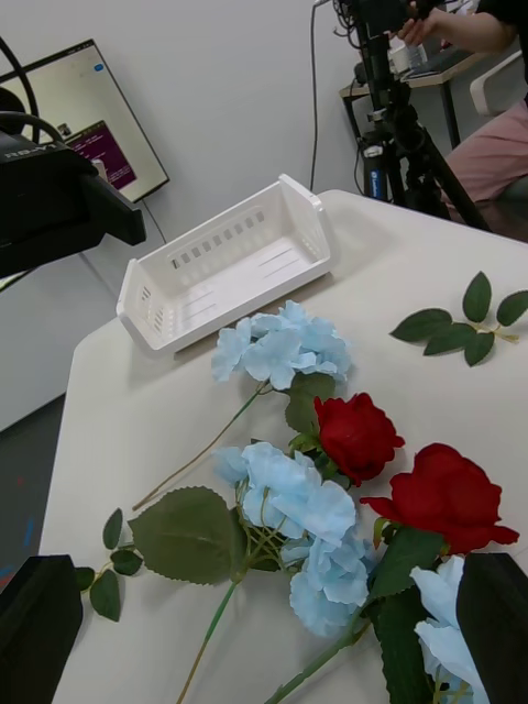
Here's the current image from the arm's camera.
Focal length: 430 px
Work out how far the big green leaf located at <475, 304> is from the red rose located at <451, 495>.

272 mm

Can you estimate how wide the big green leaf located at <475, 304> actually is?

28 mm

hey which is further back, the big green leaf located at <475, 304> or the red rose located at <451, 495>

the big green leaf

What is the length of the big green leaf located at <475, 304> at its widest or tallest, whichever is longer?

58 mm

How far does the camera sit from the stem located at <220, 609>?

348 mm

